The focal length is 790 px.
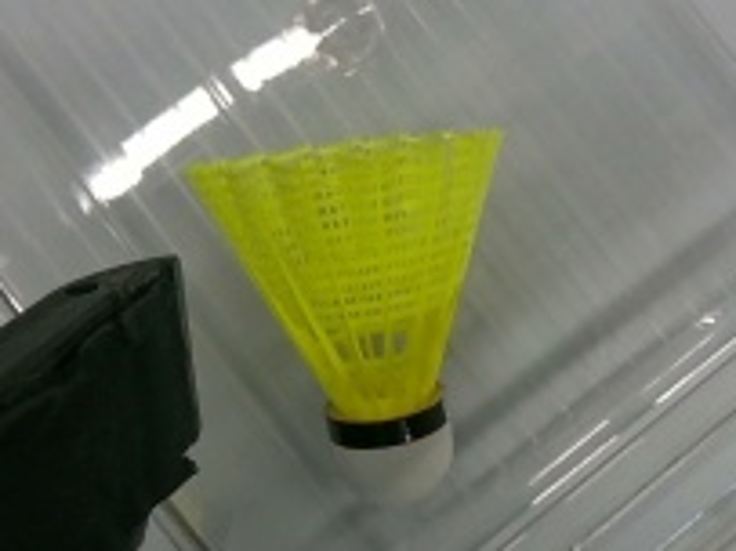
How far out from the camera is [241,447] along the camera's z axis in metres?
0.201

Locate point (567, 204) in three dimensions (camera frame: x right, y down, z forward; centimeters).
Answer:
(5.1, -1.8, 19.7)

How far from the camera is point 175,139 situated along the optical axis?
20.5 centimetres

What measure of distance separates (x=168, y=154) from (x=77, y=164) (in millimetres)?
22

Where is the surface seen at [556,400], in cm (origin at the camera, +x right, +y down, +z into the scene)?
(4.8, 3.2, 19.6)

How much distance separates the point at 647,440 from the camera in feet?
0.637

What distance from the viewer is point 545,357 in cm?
19.6

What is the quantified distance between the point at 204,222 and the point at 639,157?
0.111 metres

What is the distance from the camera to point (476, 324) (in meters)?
0.198

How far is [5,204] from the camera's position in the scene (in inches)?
8.17

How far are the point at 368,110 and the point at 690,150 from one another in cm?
8.5

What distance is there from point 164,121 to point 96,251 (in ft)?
0.118

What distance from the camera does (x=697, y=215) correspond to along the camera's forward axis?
0.195 metres

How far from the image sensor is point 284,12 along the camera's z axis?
0.204 meters
